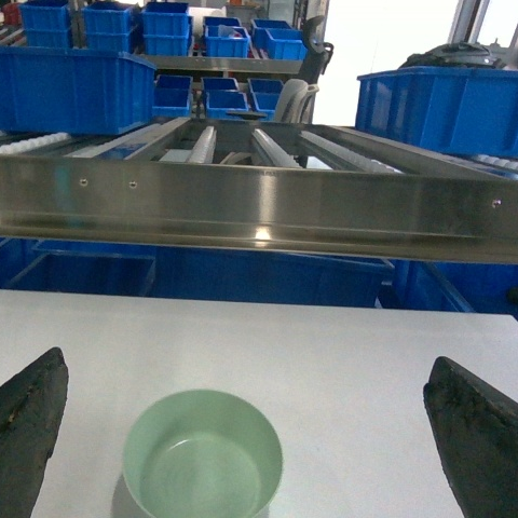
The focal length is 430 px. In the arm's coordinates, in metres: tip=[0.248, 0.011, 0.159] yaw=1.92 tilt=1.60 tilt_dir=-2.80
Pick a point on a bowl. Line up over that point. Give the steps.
Bowl: pixel (202, 453)
Going straight down, the gripper lands: below the image
Gap right in the image ≈ -0.010 m
Gap up in the image ≈ 0.173 m
Image right, in the arm's axes = (cos(yaw), sin(yaw)) = (cos(1.92), sin(1.92)) = (-0.342, 0.940)
Image up, in the arm's axes = (-sin(yaw), cos(yaw)) = (-0.940, -0.342)
Move = gap right × image right + gap up × image up = -0.010 × (-0.342, 0.940) + 0.173 × (-0.940, -0.342) = (-0.159, -0.069) m
Target = tip + move = (0.248, 0.011) + (-0.159, -0.069) = (0.089, -0.058) m
Length of the move = √((-0.159)² + (-0.069)²) = 0.173 m
Lined up before moving (within 0.02 m)? 0.173 ≥ 0.02, so no
